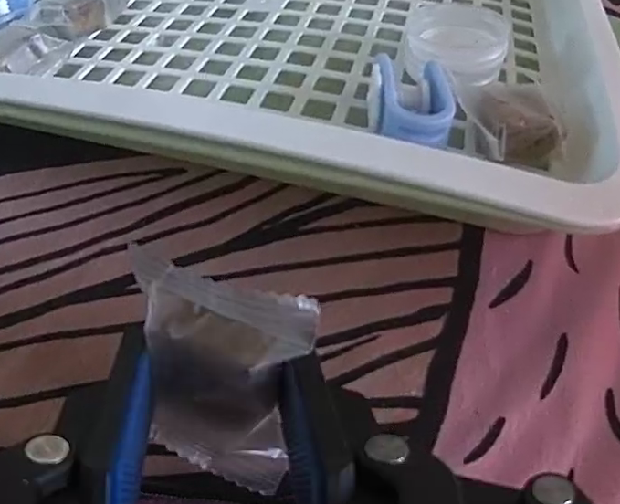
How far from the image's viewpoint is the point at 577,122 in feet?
0.606

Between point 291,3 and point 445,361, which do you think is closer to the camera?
point 445,361

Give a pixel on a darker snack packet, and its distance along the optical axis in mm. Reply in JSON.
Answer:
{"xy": [215, 358], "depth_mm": 107}

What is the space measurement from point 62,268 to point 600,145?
0.577 ft

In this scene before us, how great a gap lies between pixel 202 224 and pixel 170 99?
0.042 metres

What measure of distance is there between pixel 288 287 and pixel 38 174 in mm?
105

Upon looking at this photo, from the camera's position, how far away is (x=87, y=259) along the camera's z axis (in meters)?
0.166

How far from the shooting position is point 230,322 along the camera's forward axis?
10.8cm

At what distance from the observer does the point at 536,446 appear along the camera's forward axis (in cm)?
13.1

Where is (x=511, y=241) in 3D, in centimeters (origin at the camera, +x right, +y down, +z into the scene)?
(6.5, -0.2, 17.3)

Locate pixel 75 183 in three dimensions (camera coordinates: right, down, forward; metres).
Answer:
(-0.083, -0.024, 0.186)

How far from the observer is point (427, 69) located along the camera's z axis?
0.596ft

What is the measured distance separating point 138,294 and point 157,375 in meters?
0.053

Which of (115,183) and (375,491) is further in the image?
(115,183)

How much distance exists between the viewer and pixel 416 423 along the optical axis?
0.446 feet

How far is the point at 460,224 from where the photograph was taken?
0.178m

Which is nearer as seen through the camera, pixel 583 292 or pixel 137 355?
pixel 137 355

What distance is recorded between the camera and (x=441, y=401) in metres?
0.140
